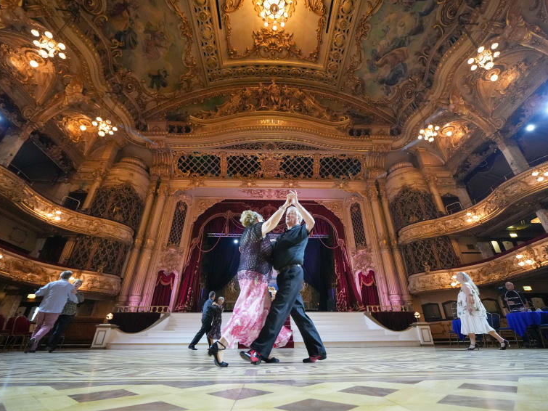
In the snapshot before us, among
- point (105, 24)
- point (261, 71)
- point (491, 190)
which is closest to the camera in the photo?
point (491, 190)

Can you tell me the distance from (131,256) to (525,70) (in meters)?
14.3

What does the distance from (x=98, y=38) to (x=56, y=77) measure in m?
2.03

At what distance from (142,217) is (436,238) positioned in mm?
10710

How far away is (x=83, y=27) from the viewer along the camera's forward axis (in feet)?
30.4

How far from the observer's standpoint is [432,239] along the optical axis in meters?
8.70

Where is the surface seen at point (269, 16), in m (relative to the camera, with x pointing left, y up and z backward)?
(0.12, 7.53, -10.55)

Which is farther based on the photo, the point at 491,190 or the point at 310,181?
the point at 310,181

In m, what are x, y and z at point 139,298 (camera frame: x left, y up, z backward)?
(4.25, -3.00, -8.28)

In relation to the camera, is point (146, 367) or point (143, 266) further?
point (143, 266)

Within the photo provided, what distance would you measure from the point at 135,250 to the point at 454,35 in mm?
13389

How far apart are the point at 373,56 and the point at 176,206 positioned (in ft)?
33.7

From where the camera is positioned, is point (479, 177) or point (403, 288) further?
point (479, 177)

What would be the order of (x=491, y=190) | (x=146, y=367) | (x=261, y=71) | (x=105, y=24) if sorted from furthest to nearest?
(x=261, y=71) → (x=105, y=24) → (x=491, y=190) → (x=146, y=367)

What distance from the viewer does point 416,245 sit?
8848mm

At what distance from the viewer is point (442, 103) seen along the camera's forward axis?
9039 mm

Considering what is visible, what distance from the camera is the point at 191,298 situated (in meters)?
9.40

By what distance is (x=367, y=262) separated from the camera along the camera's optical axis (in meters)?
9.22

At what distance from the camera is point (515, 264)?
22.7 ft

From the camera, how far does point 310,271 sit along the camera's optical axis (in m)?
12.0

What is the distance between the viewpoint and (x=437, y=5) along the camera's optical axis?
8.95 m

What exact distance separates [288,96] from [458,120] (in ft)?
22.8

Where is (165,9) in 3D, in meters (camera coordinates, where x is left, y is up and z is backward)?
(3.89, 7.10, -9.81)
